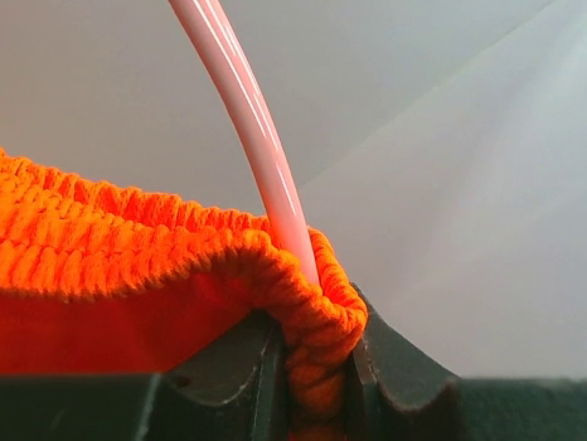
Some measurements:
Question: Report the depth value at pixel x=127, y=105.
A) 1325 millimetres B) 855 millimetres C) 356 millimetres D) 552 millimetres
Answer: D)

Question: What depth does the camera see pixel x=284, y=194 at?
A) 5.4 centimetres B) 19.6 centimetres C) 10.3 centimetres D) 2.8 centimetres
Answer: C)

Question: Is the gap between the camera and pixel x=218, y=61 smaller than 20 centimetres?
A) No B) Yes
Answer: B)

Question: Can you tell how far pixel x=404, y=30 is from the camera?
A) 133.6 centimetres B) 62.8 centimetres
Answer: B)

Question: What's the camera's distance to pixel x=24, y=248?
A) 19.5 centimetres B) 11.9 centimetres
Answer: B)

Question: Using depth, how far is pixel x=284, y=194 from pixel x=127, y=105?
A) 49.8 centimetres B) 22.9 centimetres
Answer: A)

